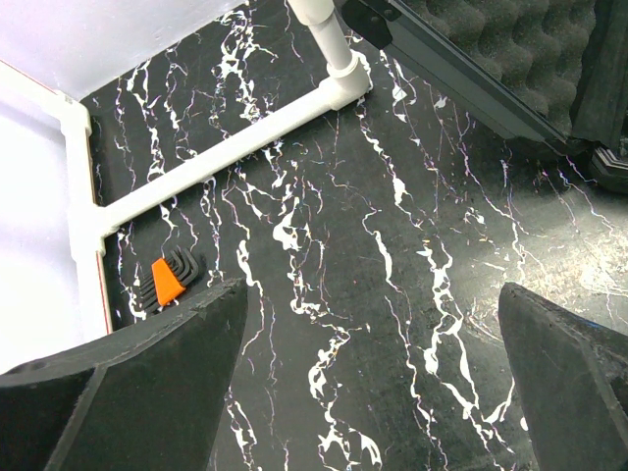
the case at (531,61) forward offset from fingertips along the gripper's pointing direction	21.1 centimeters.
sideways move to the case	Right 11.3 centimeters.
